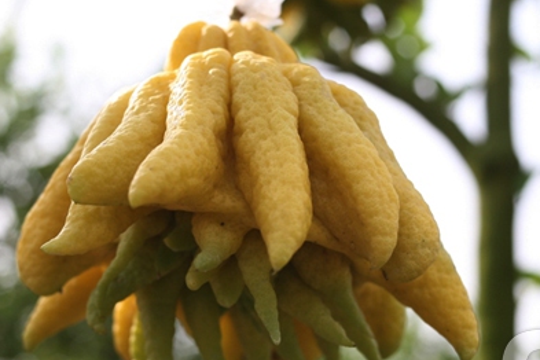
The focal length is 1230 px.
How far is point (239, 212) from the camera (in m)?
0.403
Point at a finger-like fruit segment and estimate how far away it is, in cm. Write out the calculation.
Position in the image: (270, 155)
Opposite edges: (253, 54), (286, 263)
Apparent size = √((286 − 253)² + (263 − 54)²) = 212 px
True size ≈ 6.8 cm
Distance from the camera = focal length × true size ÷ apparent size = 1230 × 6.8 ÷ 212 = 39.5 cm
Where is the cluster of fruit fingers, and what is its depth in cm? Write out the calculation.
Position in the image: (241, 216)
Opposite edges: (47, 191), (443, 249)
Apparent size = √((443 − 47)² + (249 − 191)²) = 400 px
True size ≈ 13.4 cm
Distance from the camera = focal length × true size ÷ apparent size = 1230 × 13.4 ÷ 400 = 41.2 cm
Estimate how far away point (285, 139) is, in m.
0.396
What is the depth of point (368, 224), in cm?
38.7
